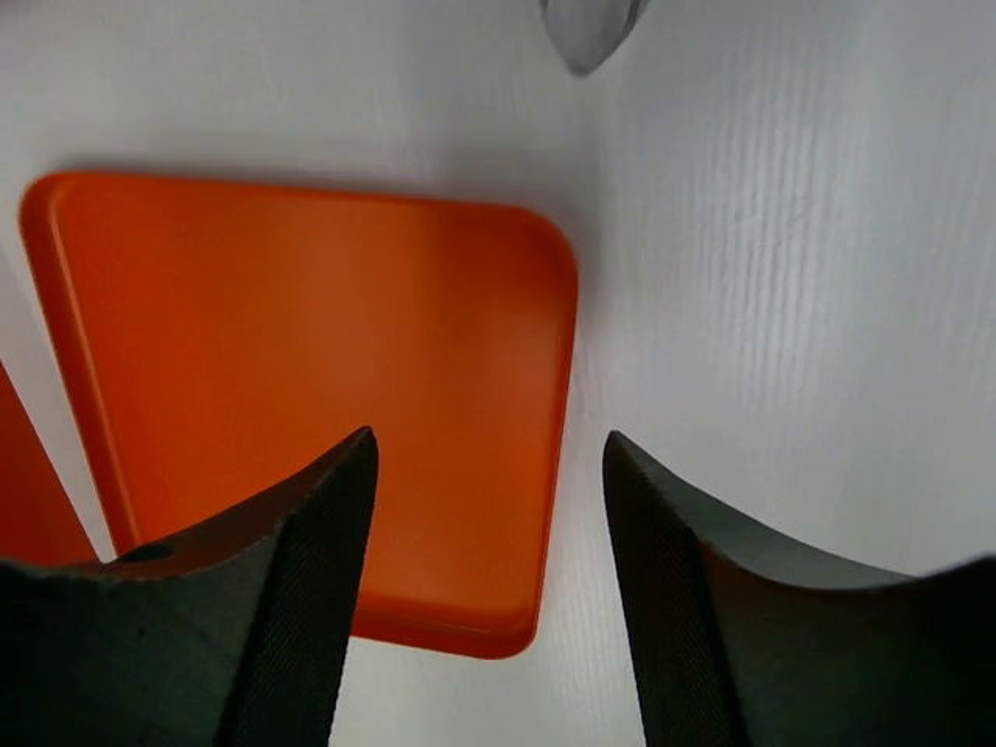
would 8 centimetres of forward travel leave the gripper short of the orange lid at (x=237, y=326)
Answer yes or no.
no
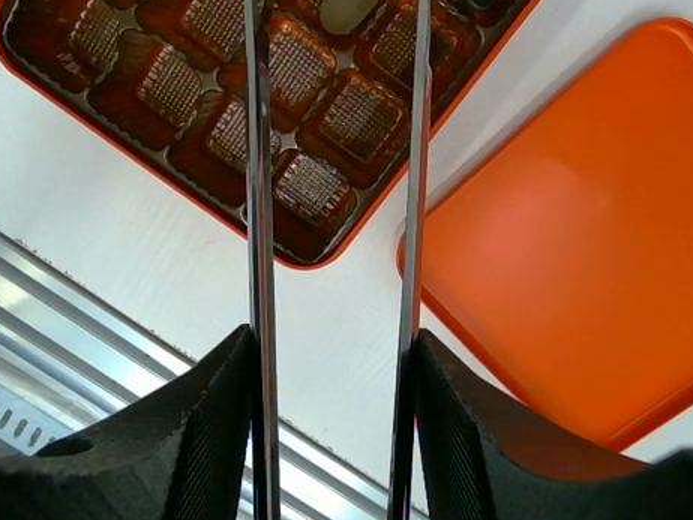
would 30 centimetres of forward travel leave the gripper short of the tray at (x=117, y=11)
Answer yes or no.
no
